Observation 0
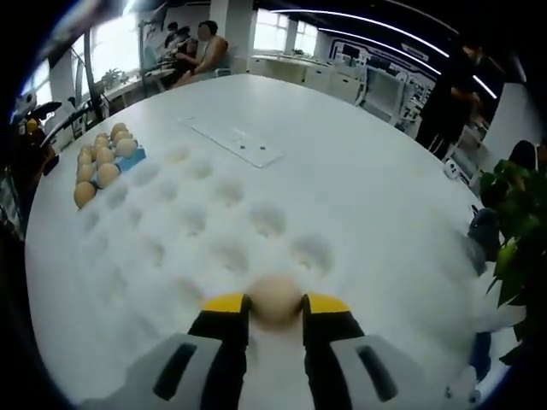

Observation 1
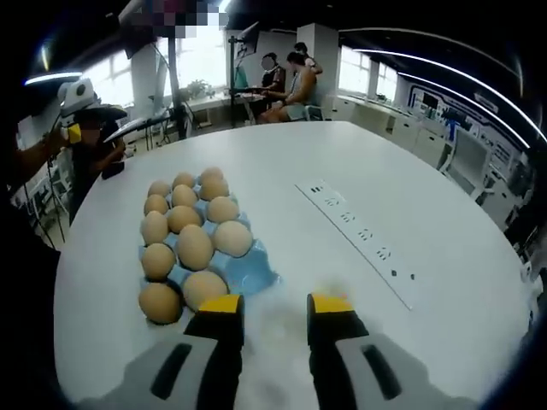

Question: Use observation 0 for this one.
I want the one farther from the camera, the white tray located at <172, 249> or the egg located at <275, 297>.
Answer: Probably the white tray.

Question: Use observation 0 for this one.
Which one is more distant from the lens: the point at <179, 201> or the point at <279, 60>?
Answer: The point at <279, 60> is further.

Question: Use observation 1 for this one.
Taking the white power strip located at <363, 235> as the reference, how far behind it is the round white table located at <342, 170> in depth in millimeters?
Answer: I'd say 155 mm.

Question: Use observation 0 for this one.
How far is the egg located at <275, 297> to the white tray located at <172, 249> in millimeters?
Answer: About 102 mm apart.

